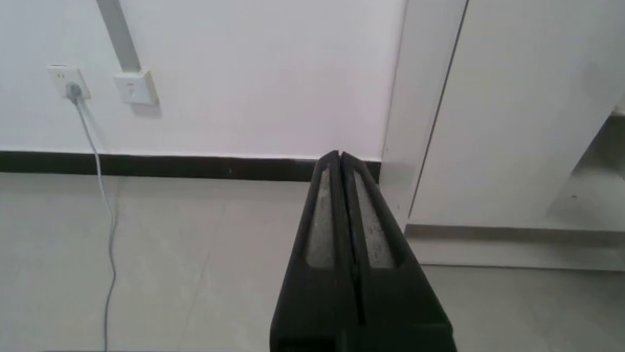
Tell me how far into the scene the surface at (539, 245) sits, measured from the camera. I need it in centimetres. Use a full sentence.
Seen from the camera, the surface at (539, 245) lies at a depth of 71.7 cm.
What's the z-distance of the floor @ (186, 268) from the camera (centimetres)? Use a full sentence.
The distance from the camera to the floor @ (186, 268) is 68.0 cm.
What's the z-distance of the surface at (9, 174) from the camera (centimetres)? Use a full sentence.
The estimated depth of the surface at (9, 174) from the camera is 85.6 cm.
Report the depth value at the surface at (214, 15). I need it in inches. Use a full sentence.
The surface at (214, 15) has a depth from the camera of 24.6 in.
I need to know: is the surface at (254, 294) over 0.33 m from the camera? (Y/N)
Y
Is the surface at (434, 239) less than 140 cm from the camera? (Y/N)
Y
